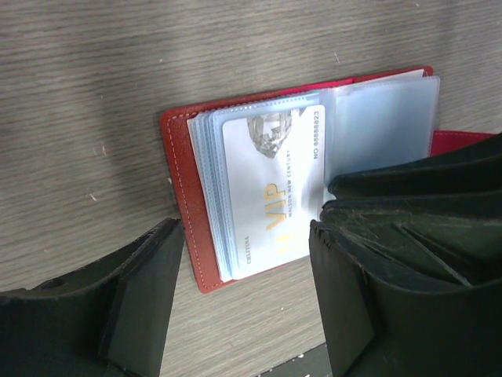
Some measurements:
In the image, the sideways direction away from the red cover at <176, 143> for the gripper is right.
Since the pale printed credit card at <274, 151> won't move, the red cover at <176, 143> must go to the right in the image to meet it.
